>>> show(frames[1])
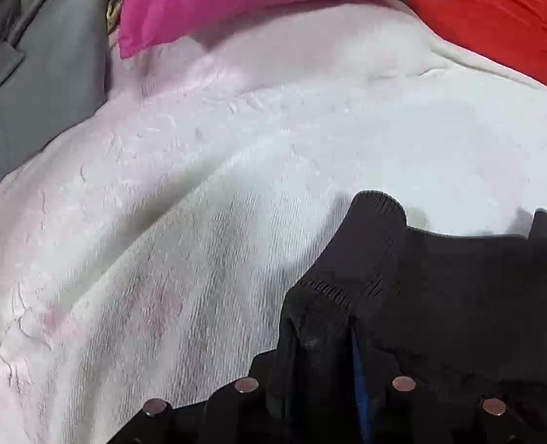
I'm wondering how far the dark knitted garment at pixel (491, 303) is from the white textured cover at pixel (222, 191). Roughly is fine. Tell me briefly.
Looks like 19 centimeters.

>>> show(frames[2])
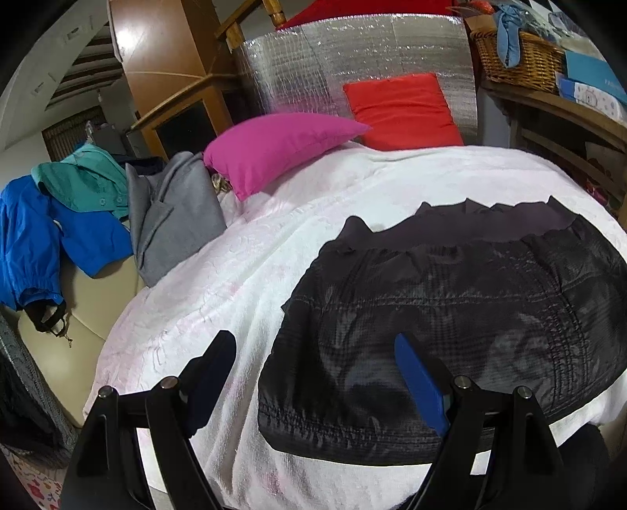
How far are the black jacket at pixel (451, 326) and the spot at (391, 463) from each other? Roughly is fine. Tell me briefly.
About 12 centimeters, straight-line.

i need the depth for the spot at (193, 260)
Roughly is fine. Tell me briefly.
The camera is 52 centimeters from the spot at (193, 260).

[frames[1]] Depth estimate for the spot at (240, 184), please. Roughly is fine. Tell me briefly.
It's about 20 centimeters away.

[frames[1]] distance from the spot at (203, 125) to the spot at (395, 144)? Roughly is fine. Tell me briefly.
Just about 16 centimeters.

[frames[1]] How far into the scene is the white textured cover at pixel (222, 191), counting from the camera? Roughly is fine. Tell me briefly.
The depth is 20 centimeters.

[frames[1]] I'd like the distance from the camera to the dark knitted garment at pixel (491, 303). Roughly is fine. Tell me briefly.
It's roughly 14 centimeters from the lens.

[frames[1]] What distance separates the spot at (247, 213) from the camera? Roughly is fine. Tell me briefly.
I'd say 19 centimeters.

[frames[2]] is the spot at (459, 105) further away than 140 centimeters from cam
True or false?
False.

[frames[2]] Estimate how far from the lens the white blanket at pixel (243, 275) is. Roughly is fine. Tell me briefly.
It's about 39 centimeters away.

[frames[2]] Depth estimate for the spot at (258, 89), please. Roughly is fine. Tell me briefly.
Looks like 82 centimeters.

